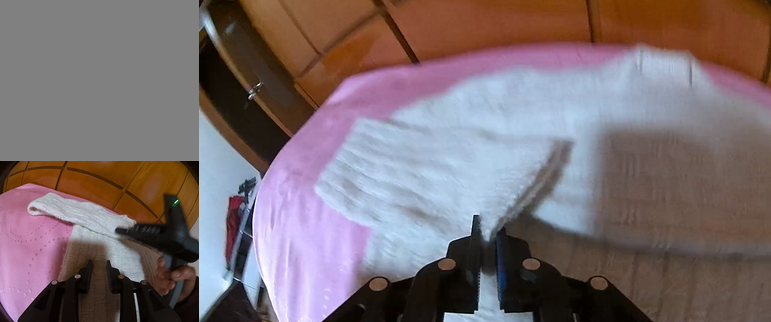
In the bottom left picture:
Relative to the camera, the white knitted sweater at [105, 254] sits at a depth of 16 cm.
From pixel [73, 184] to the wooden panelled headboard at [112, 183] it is 23 cm.
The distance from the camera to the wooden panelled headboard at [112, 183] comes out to 34 cm.
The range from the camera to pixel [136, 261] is 18 cm.
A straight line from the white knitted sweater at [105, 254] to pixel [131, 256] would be 8 cm long.
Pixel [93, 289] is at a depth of 10 cm.
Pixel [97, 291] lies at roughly 10 cm from the camera.
